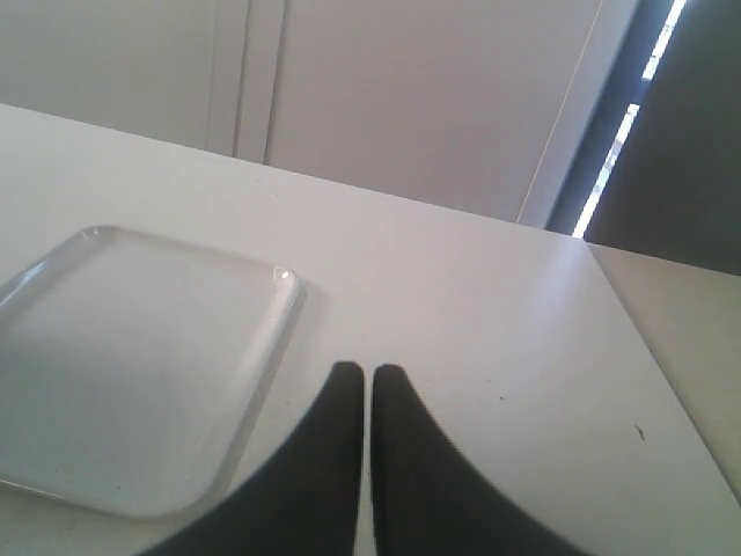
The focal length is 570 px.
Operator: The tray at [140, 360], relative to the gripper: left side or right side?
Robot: left
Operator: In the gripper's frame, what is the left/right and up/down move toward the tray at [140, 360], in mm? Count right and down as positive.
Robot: [-151, 131]
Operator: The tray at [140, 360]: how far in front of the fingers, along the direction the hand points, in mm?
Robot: 239
